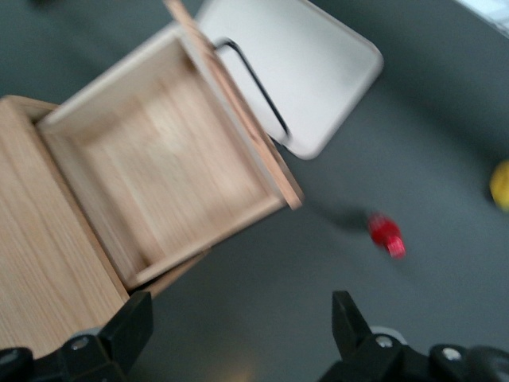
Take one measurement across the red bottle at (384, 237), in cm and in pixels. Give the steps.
Real span ≈ 4.8 cm
Opposite edges: (378, 244), (397, 225)
Span in pixels = √((397 - 378)² + (244 - 225)²) = 27 px
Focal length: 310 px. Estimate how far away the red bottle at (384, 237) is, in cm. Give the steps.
Distance = focal length · real span / span in pixels = 310 · 4.8 / 27 = 55.1 cm
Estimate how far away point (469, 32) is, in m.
0.583
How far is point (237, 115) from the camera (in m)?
0.316
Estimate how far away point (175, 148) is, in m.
0.410
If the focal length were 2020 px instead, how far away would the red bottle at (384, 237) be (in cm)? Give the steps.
Distance = focal length · real span / span in pixels = 2020 · 4.8 / 27 = 359.1 cm
